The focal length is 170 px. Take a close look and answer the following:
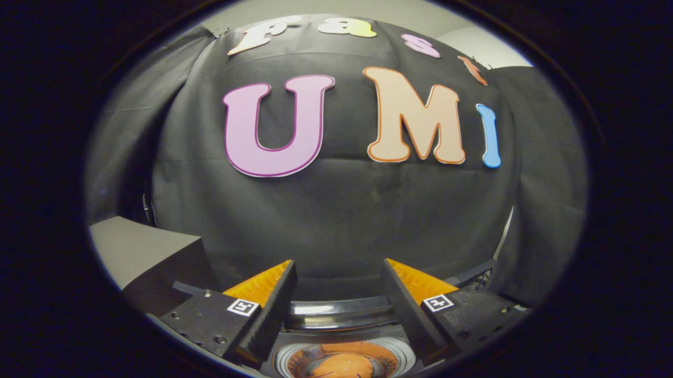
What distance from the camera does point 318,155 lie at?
0.380 m

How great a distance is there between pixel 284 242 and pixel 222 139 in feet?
1.177

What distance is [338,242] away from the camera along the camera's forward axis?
416mm

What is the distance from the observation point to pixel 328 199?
1.309 ft

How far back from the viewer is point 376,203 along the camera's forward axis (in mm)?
407

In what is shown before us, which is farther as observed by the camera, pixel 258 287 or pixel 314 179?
pixel 314 179

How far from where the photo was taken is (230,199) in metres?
0.384

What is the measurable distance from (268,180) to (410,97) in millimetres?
436

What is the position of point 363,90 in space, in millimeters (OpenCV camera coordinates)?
(59, -305, 351)

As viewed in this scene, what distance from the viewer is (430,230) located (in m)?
0.432

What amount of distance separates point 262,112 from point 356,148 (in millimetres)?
265

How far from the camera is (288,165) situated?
0.382 m

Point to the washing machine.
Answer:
(342, 315)

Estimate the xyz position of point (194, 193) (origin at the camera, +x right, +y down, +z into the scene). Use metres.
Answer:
(-0.424, -0.007, 0.370)

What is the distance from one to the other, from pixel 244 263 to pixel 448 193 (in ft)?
2.060

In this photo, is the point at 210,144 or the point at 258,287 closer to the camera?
the point at 258,287

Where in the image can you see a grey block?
(142, 252)

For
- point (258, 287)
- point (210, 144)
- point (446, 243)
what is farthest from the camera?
point (446, 243)

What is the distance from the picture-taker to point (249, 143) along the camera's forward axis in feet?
1.208
